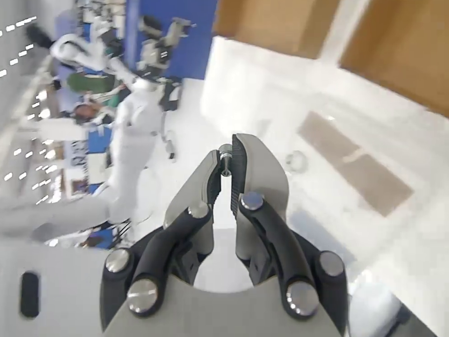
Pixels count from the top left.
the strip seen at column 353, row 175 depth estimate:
371 mm
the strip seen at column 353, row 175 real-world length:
209 mm
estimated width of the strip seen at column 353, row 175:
58 mm
